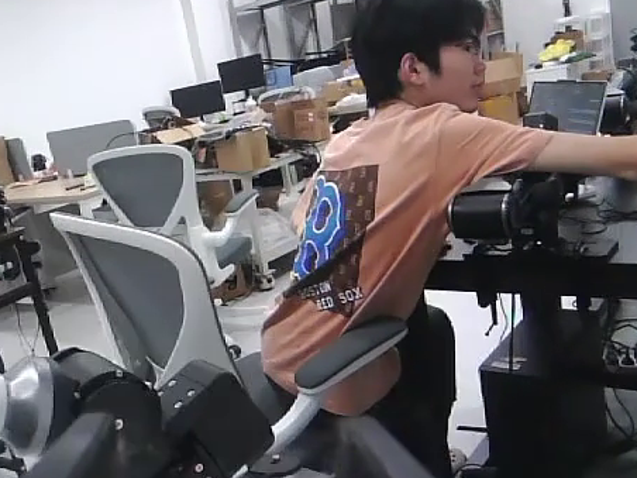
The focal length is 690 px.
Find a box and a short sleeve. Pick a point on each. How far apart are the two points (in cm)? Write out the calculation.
Box: pixel (244, 151), depth ~ 342.8 cm
Short sleeve: pixel (481, 147), depth ~ 114.3 cm
Gap in the image plane ~ 53.1 cm
Depth gap = 342.8 - 114.3 = 228.5 cm
Distance = sqrt(gap in the image plane**2 + depth gap**2) = sqrt(53.1**2 + 228.5**2) = 234.6 cm
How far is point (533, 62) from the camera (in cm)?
618.1
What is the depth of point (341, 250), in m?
1.289
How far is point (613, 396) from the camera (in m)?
2.109
